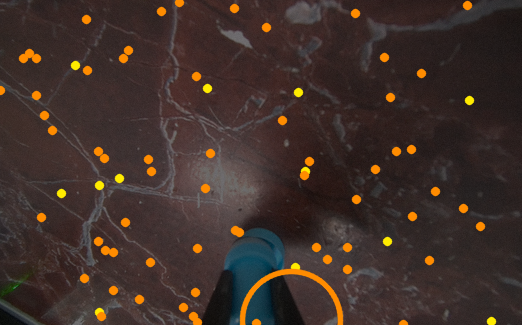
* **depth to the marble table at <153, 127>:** 0.11 m
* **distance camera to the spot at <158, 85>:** 0.10 m
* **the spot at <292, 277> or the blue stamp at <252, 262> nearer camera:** The blue stamp at <252, 262>
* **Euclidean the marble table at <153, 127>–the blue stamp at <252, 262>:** 0.08 m
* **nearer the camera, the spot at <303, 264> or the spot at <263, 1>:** The spot at <263, 1>
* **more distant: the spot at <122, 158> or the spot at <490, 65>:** The spot at <122, 158>
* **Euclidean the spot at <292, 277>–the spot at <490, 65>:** 0.12 m
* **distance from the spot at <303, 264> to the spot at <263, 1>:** 0.12 m
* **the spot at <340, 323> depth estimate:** 0.12 m
